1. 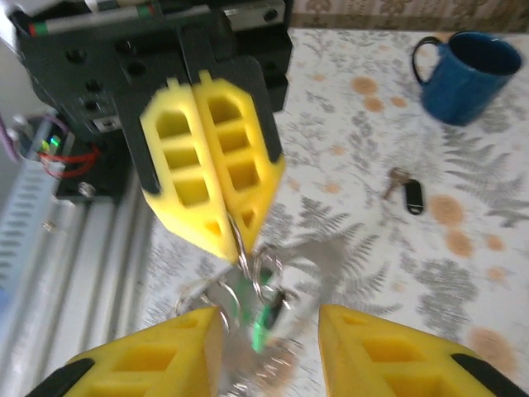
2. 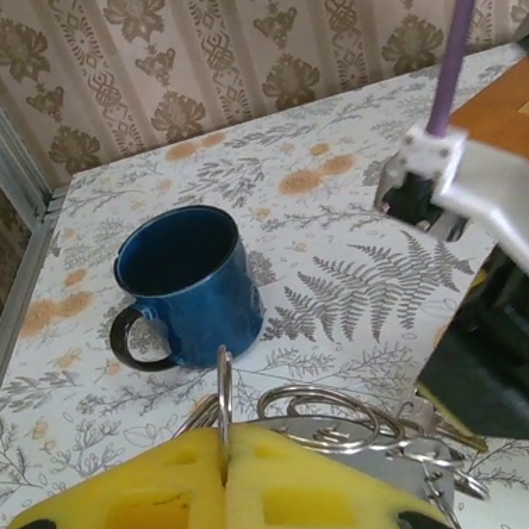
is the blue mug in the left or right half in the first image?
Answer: right
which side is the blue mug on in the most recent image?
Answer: left
